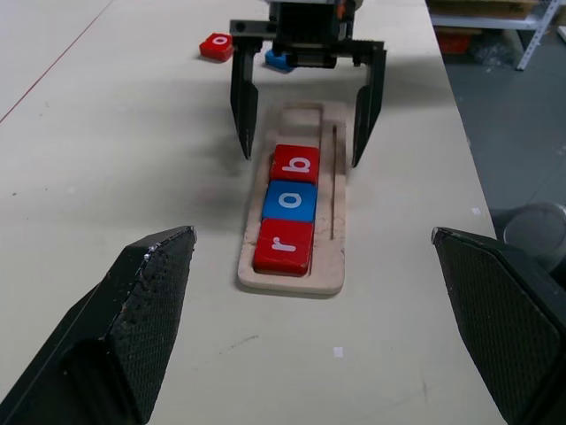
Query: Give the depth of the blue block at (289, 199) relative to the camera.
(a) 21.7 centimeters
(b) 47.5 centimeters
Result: a
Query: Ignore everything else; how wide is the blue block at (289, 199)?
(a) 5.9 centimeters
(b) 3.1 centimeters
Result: b
